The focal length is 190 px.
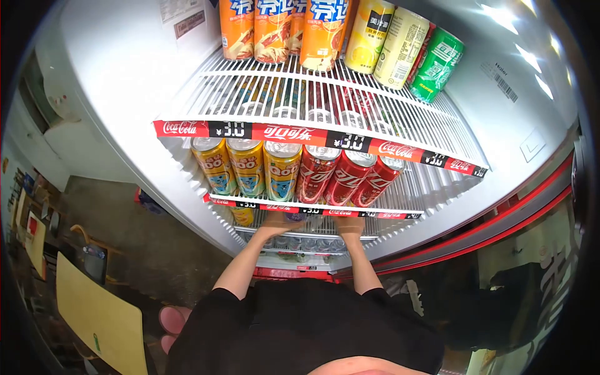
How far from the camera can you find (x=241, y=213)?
0.509 metres

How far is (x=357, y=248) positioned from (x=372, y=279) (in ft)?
0.353

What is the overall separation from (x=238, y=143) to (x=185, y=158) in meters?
0.092

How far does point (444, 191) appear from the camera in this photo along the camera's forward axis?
0.327 metres

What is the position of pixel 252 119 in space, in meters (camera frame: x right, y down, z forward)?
(-0.041, -0.064, 0.176)

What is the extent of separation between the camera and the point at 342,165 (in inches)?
11.17

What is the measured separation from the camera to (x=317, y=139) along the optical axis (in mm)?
194

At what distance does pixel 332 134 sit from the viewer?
0.629ft

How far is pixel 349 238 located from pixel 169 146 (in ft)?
1.671

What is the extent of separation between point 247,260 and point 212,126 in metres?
0.359

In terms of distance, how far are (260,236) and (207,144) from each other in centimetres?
32.3

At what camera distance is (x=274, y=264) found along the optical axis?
114.0cm

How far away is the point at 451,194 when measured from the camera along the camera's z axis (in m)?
0.305

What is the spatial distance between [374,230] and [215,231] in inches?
20.30

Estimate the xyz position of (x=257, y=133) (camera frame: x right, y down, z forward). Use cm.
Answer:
(-3.7, -5.2, 19.0)

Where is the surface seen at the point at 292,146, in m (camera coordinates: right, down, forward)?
(-0.003, -0.053, 0.263)

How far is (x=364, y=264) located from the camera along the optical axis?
50.0 cm

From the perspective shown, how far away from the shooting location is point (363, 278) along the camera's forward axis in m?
0.473
